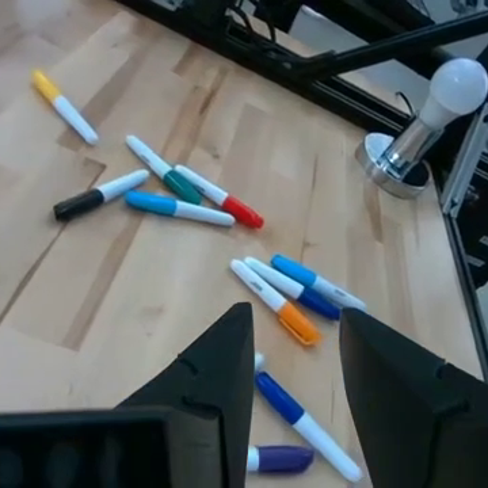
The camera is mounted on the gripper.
Suppose the robot spins its wrist half a turn around the camera's viewing axis. Would the purple marker at pixel 288,460 then appear right or left of the green marker at pixel 175,182? left
As the camera sees it, on which side, right or left, is the green marker at pixel 175,182 free to be touched without a sideways swipe also catching the purple marker at pixel 288,460? left
